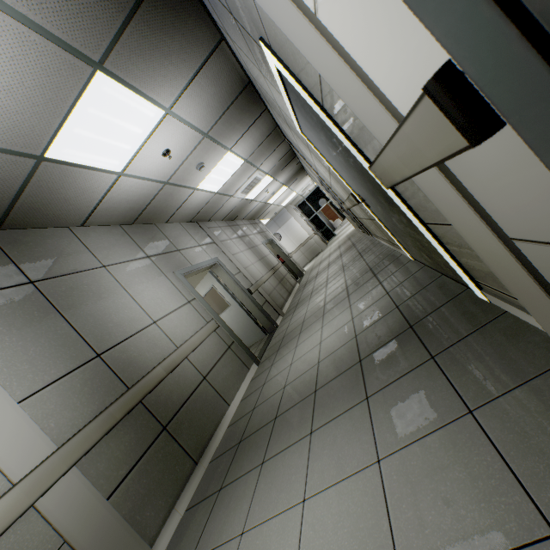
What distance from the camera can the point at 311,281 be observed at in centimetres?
871

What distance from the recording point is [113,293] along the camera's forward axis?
3.48 metres

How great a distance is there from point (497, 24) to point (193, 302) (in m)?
4.65

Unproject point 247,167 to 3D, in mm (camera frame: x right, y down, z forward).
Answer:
(-658, -2540, 6477)

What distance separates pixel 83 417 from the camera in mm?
2348

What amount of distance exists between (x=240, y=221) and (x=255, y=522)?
9.33 m

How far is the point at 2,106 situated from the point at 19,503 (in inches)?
107

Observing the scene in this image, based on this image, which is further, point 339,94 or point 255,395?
point 255,395

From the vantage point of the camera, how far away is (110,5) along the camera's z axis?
2.00m

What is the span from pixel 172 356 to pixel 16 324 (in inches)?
60.4

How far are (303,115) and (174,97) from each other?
5.58 feet

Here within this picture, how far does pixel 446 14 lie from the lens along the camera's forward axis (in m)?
0.47

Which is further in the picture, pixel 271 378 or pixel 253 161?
pixel 253 161

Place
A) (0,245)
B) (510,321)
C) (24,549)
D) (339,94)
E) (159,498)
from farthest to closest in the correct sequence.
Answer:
(0,245)
(159,498)
(24,549)
(510,321)
(339,94)

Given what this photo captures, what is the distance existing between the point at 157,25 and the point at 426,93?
9.14 feet

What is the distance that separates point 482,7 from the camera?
1.36 feet

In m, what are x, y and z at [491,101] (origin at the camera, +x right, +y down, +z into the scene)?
(0.42, -0.34, 0.53)

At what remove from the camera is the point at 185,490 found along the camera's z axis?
8.37ft

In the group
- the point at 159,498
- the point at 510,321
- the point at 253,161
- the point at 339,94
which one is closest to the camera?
the point at 339,94

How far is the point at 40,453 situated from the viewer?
1.98 metres

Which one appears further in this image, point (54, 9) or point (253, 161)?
point (253, 161)

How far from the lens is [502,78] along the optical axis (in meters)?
0.47

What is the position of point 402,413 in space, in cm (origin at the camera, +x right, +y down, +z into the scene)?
(70, 77, 152)
